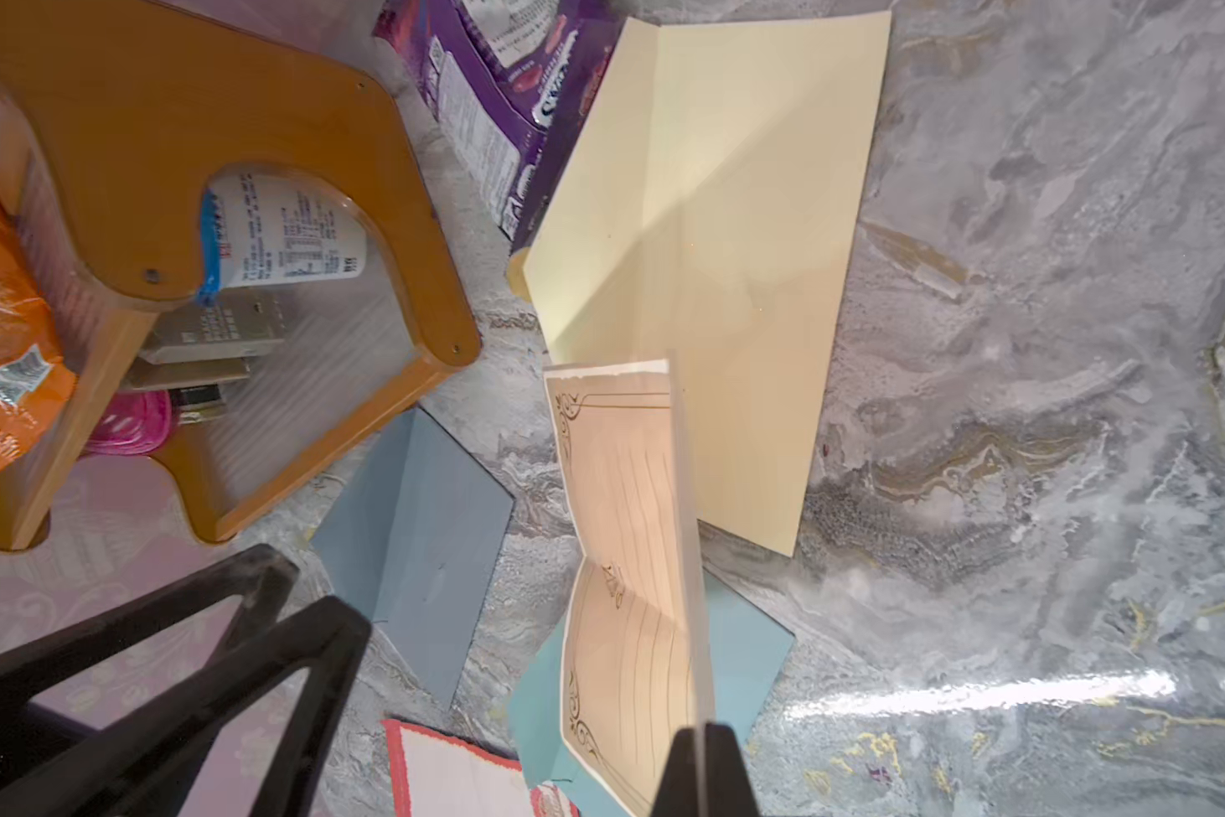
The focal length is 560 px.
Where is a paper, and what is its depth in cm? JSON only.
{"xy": [693, 241], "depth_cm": 27.8}
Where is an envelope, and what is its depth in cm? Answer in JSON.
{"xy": [749, 639], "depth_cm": 30.7}
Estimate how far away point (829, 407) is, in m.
0.26
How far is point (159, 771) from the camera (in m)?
0.11
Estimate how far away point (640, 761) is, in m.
0.20
